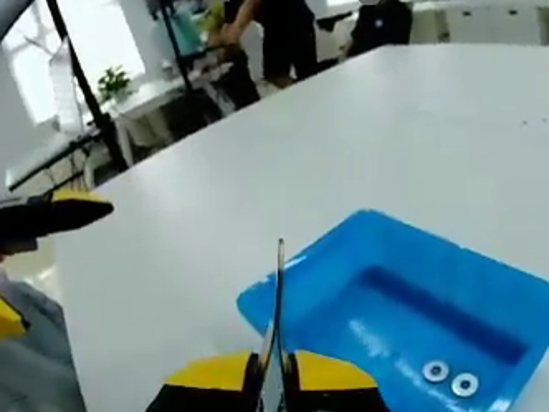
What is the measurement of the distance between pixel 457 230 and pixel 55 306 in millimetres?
955

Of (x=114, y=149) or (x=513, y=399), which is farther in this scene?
(x=114, y=149)

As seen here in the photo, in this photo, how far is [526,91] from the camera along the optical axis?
471 millimetres

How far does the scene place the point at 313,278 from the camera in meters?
0.249

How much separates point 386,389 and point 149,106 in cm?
204.3

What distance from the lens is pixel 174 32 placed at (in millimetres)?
1726

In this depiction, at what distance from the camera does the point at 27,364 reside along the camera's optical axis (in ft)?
0.729

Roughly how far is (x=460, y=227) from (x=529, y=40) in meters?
2.388

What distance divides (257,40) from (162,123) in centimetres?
128.8

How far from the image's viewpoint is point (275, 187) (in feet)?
1.500

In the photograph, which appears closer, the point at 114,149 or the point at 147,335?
the point at 147,335

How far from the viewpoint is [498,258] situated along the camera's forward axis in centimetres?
23.7

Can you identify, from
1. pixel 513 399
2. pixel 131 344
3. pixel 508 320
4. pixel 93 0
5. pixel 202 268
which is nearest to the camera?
pixel 513 399

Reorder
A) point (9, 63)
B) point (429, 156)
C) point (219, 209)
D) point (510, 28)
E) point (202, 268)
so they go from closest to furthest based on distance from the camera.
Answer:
1. point (202, 268)
2. point (429, 156)
3. point (219, 209)
4. point (510, 28)
5. point (9, 63)

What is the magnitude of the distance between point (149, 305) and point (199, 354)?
9.8cm

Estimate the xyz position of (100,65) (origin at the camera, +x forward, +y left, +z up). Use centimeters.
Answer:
(354.7, 208.3, 164.7)

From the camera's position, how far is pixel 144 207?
538mm

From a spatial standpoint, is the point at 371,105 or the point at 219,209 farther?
the point at 371,105

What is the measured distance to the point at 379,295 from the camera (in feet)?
0.820

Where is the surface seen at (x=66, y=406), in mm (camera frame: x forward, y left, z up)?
(223, 174, -174)

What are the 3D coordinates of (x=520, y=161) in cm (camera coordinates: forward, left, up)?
(32.7, -28.2, 4.6)

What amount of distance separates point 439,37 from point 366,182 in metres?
2.893

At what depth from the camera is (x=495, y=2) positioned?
1.822 m
